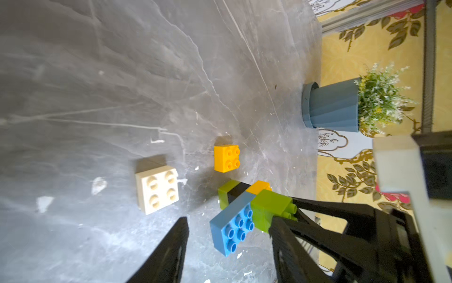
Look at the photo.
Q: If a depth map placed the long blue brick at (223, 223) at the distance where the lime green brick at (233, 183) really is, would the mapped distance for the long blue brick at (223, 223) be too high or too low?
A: Too high
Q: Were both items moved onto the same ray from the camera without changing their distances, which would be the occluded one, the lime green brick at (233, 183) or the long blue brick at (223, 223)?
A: The lime green brick
